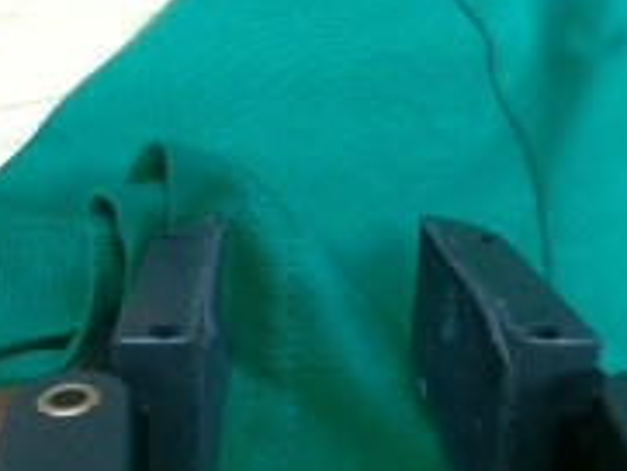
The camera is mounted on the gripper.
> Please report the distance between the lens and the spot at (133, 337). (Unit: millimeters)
Approx. 71 mm.
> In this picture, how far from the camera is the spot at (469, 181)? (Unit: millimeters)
Approx. 111 mm.
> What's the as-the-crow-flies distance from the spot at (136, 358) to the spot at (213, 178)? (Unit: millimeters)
Approx. 40 mm.
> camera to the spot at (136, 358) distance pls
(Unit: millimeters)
Approx. 71 mm.
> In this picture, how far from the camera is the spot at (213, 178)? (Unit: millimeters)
Approx. 105 mm.
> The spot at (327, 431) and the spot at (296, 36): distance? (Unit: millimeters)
Approx. 63 mm.
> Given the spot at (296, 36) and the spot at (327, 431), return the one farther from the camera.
The spot at (296, 36).
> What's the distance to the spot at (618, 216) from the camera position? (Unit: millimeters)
Approx. 108 mm.
